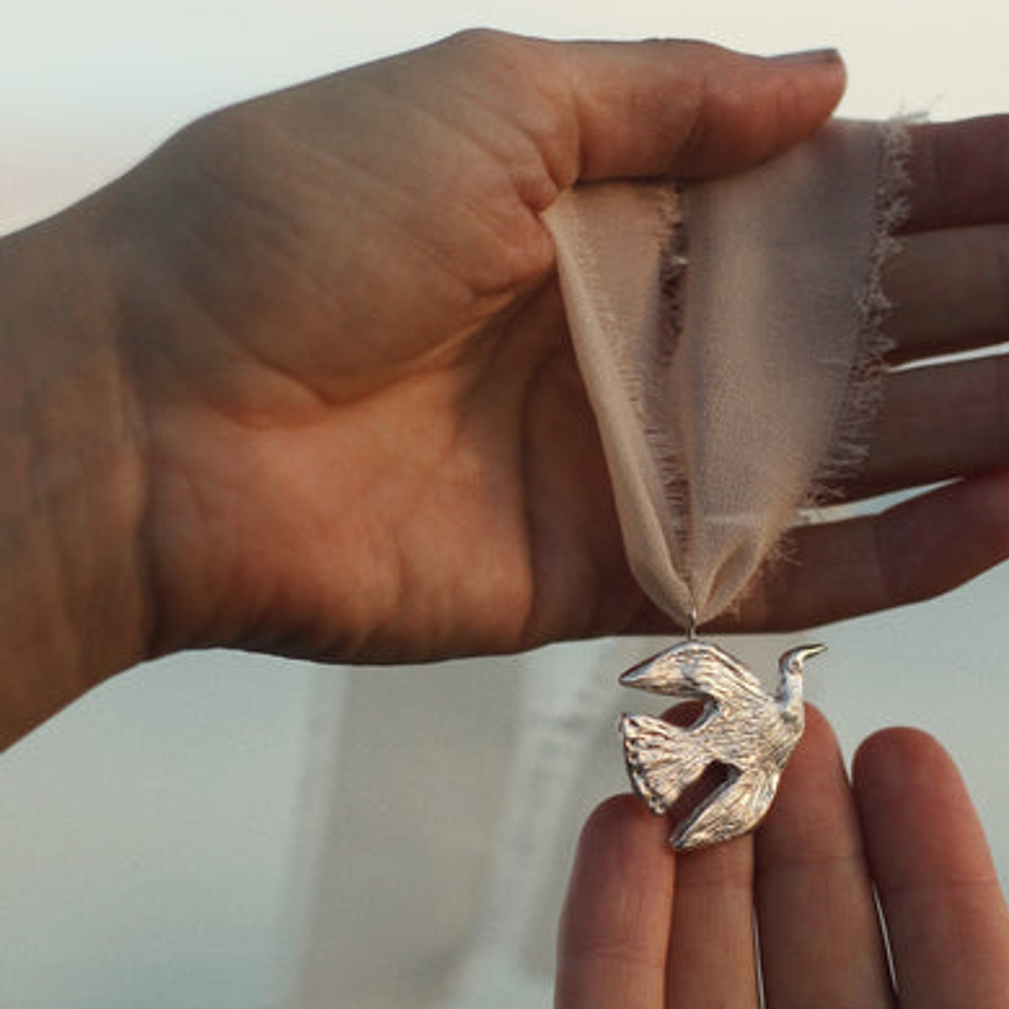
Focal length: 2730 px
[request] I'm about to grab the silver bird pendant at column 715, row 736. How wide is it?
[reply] 3 cm
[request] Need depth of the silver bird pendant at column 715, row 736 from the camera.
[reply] 39 cm
